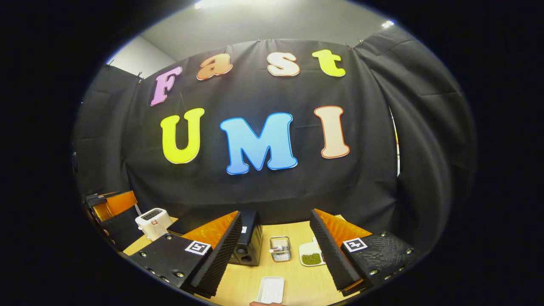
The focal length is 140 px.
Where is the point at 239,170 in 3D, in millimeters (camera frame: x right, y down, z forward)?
(-164, 83, 661)

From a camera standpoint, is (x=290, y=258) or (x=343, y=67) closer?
(x=290, y=258)

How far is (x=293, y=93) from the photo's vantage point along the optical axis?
648 mm

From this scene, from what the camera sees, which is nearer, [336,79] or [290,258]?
[290,258]

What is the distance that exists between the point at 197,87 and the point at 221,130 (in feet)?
1.109

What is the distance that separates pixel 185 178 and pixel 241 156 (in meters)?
0.360

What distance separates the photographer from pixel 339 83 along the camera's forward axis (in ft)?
2.117

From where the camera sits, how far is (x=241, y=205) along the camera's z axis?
2.197 ft

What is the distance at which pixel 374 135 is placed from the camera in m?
0.630

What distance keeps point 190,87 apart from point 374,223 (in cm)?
147.7

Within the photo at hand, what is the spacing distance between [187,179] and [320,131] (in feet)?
2.533

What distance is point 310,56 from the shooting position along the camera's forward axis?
25.43 inches

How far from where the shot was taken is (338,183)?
66.5 cm

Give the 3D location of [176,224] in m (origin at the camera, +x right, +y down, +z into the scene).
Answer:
(-0.393, 0.317, 0.383)

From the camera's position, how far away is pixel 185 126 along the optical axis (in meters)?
0.603

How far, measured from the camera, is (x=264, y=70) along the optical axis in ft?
2.078

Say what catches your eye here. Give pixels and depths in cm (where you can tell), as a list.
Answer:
- white ribbed tray (272, 290)
- small wire basket (280, 248)
- oven (248, 238): 35.2 cm
